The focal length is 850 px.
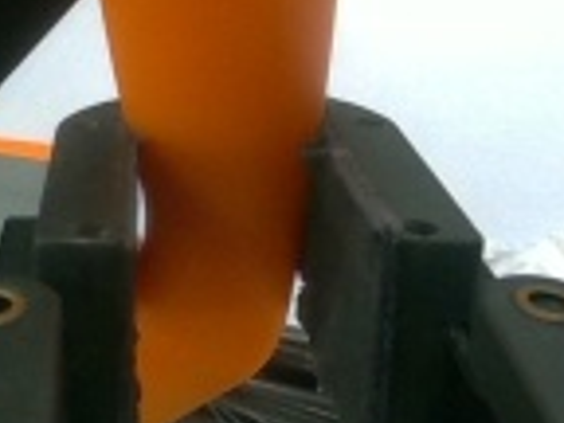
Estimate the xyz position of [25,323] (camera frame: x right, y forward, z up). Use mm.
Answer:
(-21, 68, -9)

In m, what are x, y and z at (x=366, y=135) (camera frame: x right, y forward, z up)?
(0.009, 0.098, 0.009)

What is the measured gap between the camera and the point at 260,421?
0.905ft

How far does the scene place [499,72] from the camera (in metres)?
0.339

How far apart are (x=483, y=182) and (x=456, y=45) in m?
0.083

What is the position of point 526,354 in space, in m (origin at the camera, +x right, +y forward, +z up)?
(0.018, 0.070, -0.011)

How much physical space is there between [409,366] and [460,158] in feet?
0.800

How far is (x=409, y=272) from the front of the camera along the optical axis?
3.07 inches

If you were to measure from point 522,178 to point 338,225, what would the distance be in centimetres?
22.1

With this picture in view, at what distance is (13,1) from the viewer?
3.172 ft

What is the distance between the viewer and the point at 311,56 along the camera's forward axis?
91 mm

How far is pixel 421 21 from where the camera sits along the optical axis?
0.386 meters

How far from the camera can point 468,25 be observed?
368 mm

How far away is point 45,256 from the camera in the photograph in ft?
0.242

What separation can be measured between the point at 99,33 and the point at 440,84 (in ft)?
0.950

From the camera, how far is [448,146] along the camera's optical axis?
32.5 cm
